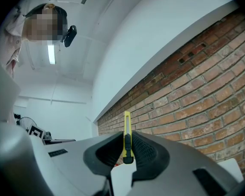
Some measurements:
Is point 107,118 in front of point 155,120, as seen from the camera? Reply YES or NO.

NO

Does point 145,45 or point 134,108 sit farther from the camera?

point 134,108

Let me check the distance from point 145,45 to point 180,100. Use cm.

approx. 43.1 cm

how far point 71,88 from point 107,118
Use cm.

approx. 206.7 cm

Let me know the depth of point 180,100. Use cm.

approx. 28.4 cm

How far is point 79,65 away from point 134,108? Use cm.

approx. 243.7 cm

How far is point 79,65 from me, looking through this camera? Use cm.

approx. 194.4 cm

